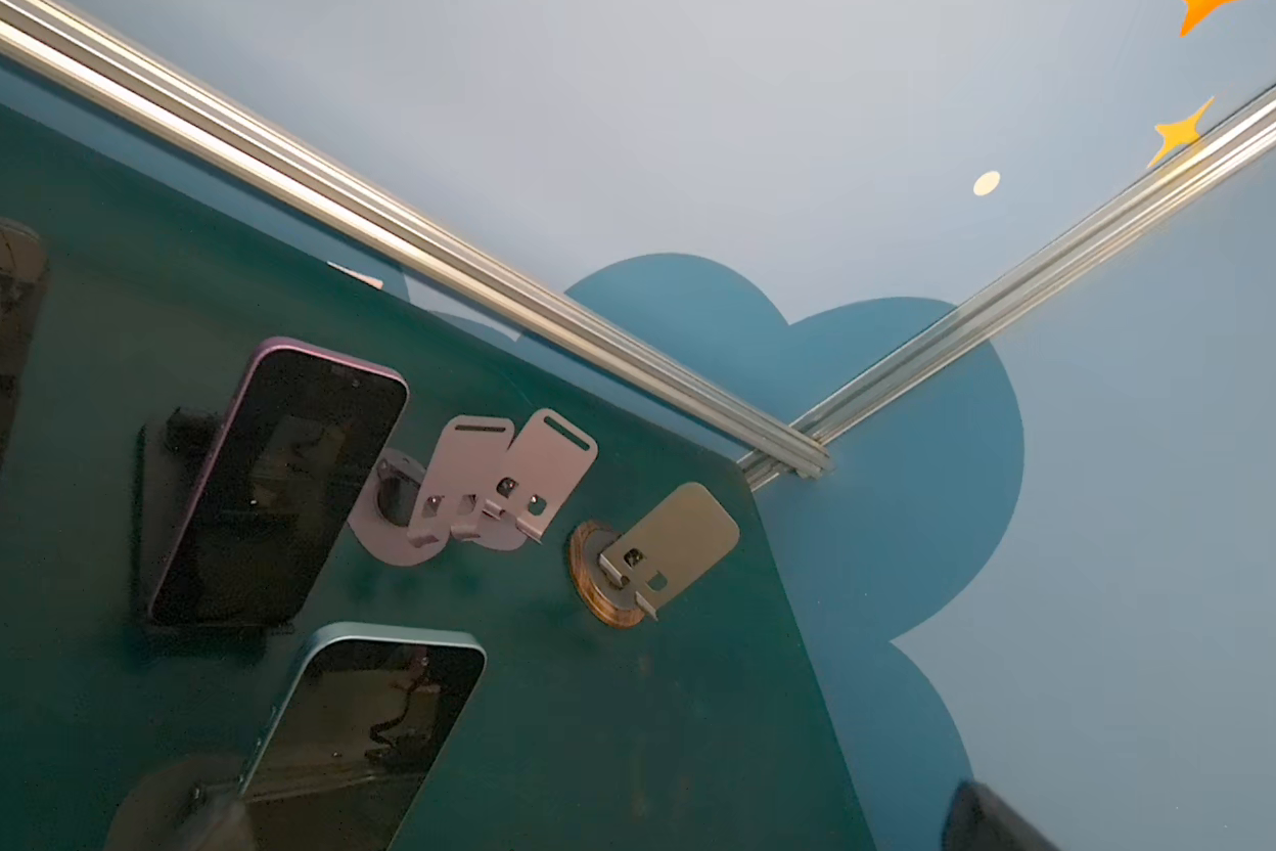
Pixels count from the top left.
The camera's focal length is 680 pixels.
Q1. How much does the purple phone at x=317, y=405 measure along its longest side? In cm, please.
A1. Approx. 14.2cm.

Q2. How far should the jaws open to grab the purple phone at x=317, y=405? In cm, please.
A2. Approx. 6.9cm.

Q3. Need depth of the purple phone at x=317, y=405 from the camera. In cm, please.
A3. Approx. 29.6cm.

